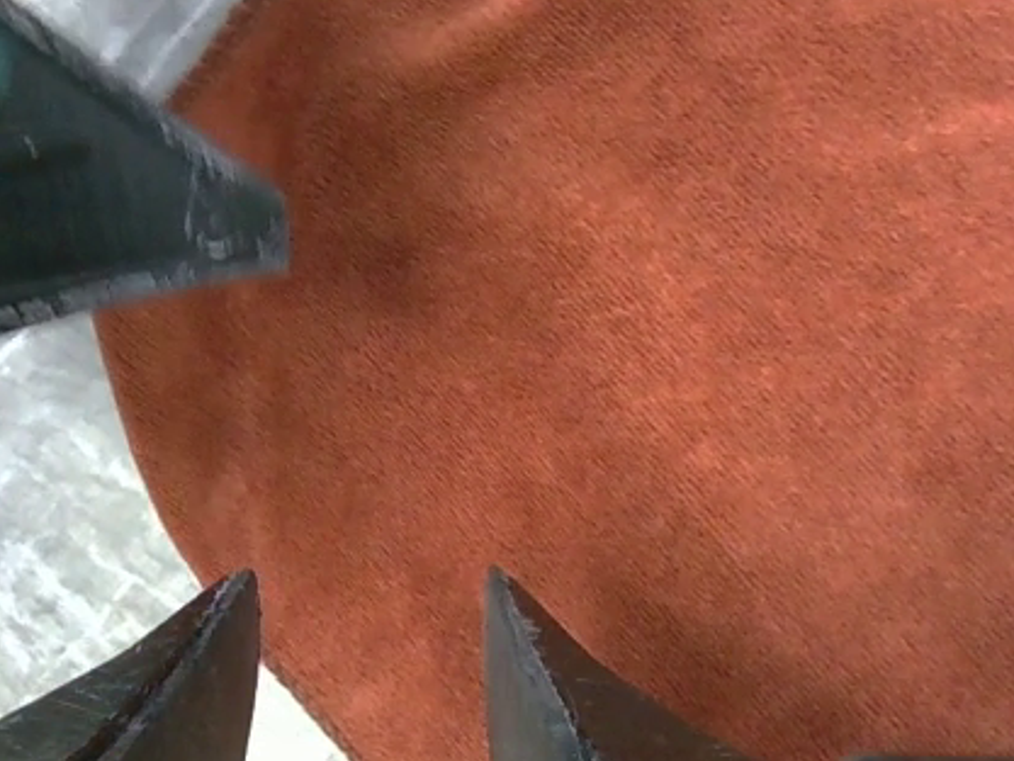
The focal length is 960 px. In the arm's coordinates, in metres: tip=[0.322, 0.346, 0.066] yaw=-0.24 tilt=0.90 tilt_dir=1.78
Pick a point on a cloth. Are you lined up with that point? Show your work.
Cloth: at (713, 302)
Spot straight below the gripper: (493, 553)
Error right in the picture: about 0.042 m
Error up in the picture: about 0.047 m
Picture right, in the arm's axes = (cos(yaw), sin(yaw)) = (cos(-0.24), sin(-0.24)) = (0.971, -0.238)
Picture up, in the arm's axes = (-sin(yaw), cos(yaw)) = (0.238, 0.971)
Move = error right * picture right + error up * picture up = 0.042 * (0.971, -0.238) + 0.047 * (0.238, 0.971) = (0.052, 0.036) m
Target = tip + move = (0.322, 0.346) + (0.052, 0.036) = (0.374, 0.382) m
Length of the move = sqrt(0.052^2 + 0.036^2) = 0.063 m
Lined up (within 0.02 m)? 0.063 >= 0.02, so no
